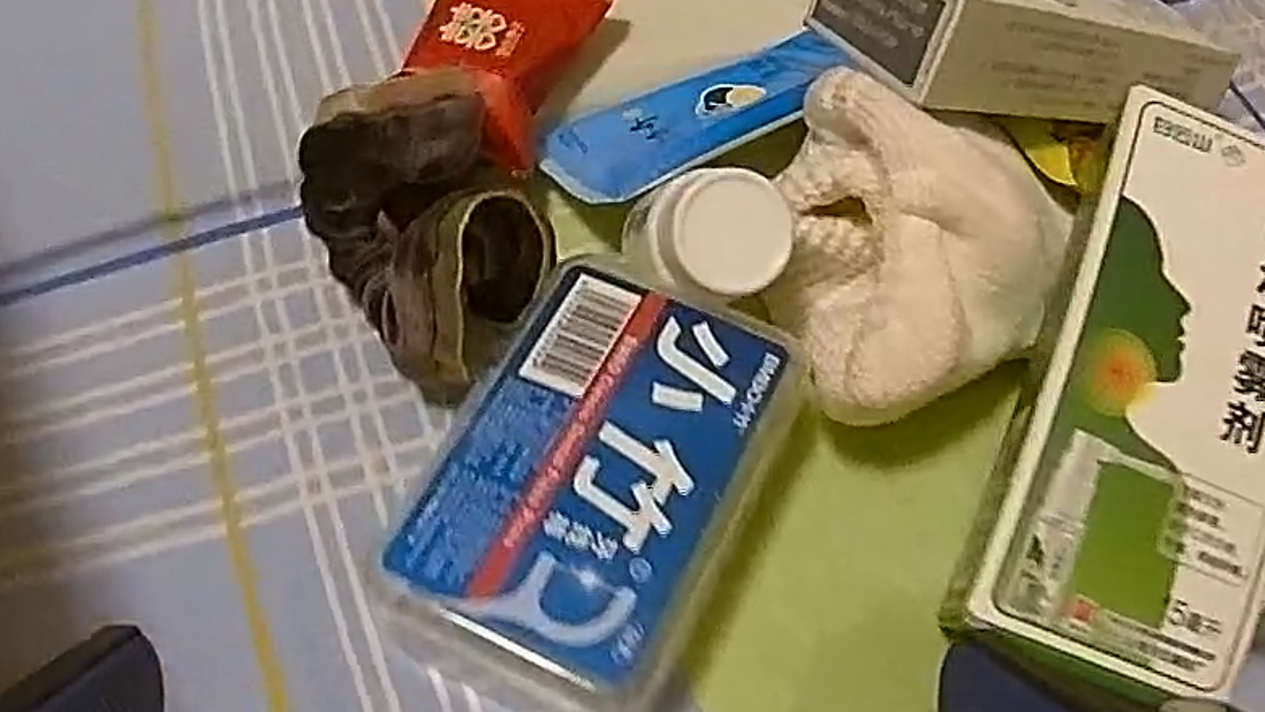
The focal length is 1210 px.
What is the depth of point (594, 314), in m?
0.236
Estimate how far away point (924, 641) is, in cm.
23.1
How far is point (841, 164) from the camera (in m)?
0.240
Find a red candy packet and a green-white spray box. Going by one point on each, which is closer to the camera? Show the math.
Red candy packet: at (515, 31), depth ≈ 28.2 cm
Green-white spray box: at (1144, 491), depth ≈ 20.4 cm
Depths: 20.4 < 28.2
Closer: green-white spray box
